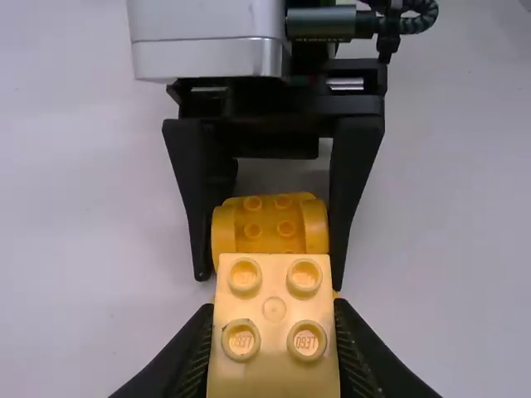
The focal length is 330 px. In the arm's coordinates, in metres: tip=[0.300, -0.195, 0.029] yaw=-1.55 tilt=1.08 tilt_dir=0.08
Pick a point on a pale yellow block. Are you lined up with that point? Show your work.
Pale yellow block: at (274, 357)
Where the gripper would land if lowered straight down: (274, 319)
Offset right in the picture: about 0.001 m
Offset up in the picture: about -0.012 m
Picture right, in the arm's axes = (cos(yaw), sin(yaw)) = (cos(-1.55), sin(-1.55)) = (0.021, -1.000)
Picture up, in the arm's axes = (-sin(yaw), cos(yaw)) = (1.000, 0.021)
Move = offset right * picture right + offset up * picture up = 0.001 * (0.021, -1.000) + (-0.012) * (1.000, 0.021) = (-0.012, -0.001) m
Target = tip + move = (0.300, -0.195) + (-0.012, -0.001) = (0.288, -0.196) m
Length of the move = sqrt((-0.012)^2 + (-0.001)^2) = 0.012 m
Lined up (within 0.02 m)? 0.012 < 0.02, so yes
